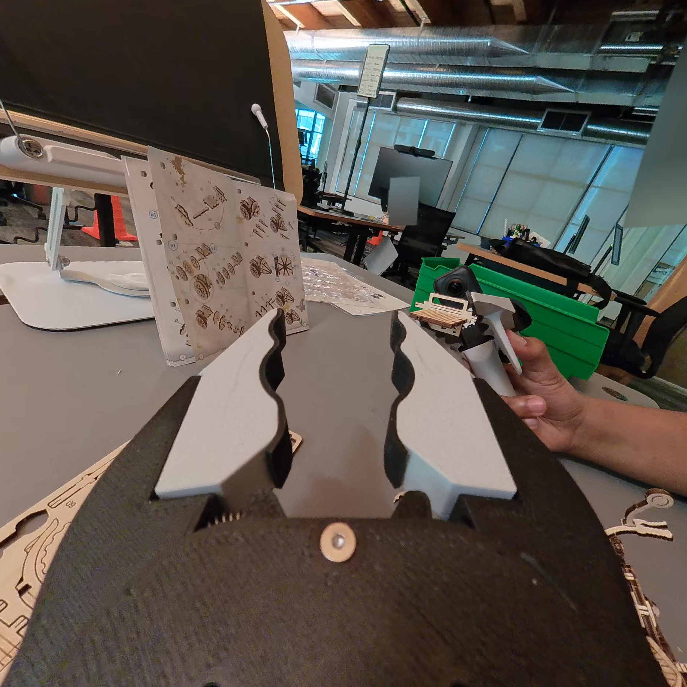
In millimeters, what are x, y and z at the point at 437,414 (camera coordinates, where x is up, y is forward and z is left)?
(-19, 80, -25)

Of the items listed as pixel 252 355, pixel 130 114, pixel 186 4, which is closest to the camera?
pixel 252 355

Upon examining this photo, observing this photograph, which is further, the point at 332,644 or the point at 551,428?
the point at 551,428

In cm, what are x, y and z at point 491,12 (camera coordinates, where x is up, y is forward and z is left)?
(429.6, 381.8, -191.7)

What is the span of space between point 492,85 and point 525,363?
19.007ft

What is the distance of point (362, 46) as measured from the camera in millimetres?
4420

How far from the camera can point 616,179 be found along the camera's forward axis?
16.265 feet

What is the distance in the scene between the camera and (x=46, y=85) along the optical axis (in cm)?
19.4

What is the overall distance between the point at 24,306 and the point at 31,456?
7.25 inches

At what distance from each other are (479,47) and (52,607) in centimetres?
553.8

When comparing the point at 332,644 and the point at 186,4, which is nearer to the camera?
the point at 332,644

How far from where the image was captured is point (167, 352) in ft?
0.823

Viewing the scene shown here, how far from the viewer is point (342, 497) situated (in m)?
0.191

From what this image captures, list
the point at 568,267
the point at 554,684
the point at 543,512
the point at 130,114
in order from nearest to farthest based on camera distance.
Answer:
1. the point at 554,684
2. the point at 543,512
3. the point at 130,114
4. the point at 568,267

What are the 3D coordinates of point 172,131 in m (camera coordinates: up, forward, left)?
(0.184, 0.255, 0.149)

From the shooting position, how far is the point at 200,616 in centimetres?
4.3

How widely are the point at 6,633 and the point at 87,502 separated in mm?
108

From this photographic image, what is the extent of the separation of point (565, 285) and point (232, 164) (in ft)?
5.237

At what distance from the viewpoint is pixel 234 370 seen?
94 millimetres

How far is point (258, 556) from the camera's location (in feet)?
0.160

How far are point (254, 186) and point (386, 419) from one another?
0.884 ft

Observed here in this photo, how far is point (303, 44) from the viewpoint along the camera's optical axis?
4884 mm

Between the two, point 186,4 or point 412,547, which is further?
point 186,4
